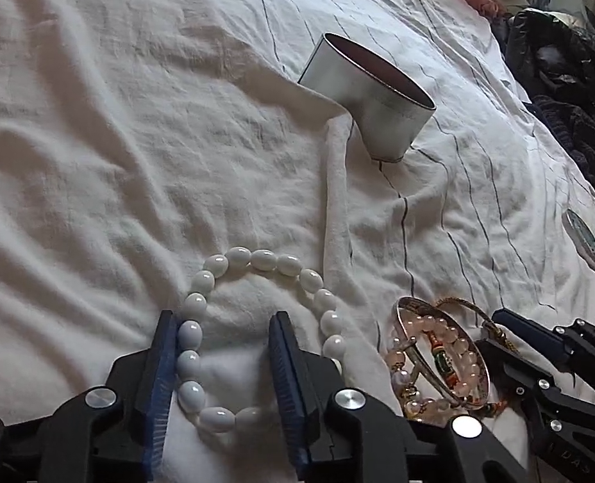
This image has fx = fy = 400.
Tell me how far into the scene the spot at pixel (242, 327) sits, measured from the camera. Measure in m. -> approximately 0.123 m
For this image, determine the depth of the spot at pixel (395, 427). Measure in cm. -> approximately 7.5 cm
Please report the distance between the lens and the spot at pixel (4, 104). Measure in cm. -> approximately 12.5 cm
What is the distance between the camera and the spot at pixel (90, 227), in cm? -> approximately 11.9 cm
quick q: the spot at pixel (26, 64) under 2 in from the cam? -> no
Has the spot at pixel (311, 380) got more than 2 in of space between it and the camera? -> yes
